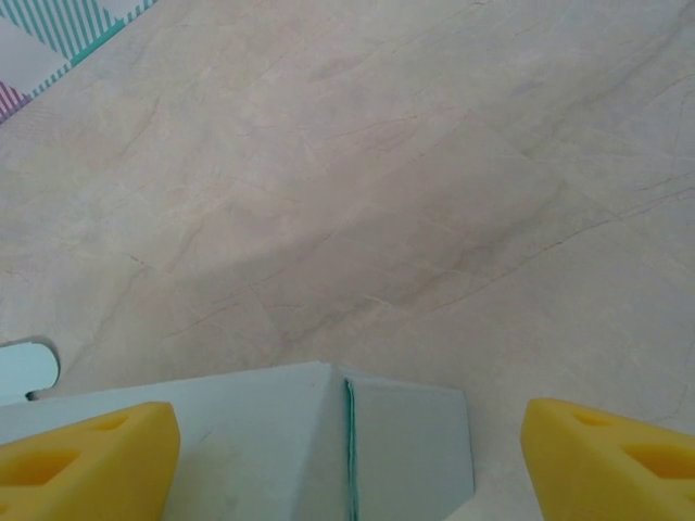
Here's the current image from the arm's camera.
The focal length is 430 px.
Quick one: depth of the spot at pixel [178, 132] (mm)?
Around 324 millimetres.

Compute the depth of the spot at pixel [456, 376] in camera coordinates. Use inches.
That's 7.1 inches.

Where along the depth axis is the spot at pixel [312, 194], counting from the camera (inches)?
That's 9.6 inches.

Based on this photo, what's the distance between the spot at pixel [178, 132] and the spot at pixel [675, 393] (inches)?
~13.1 inches

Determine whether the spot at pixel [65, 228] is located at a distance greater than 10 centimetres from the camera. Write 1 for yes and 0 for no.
1

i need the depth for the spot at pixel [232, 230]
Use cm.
Roughly 26.9 centimetres.

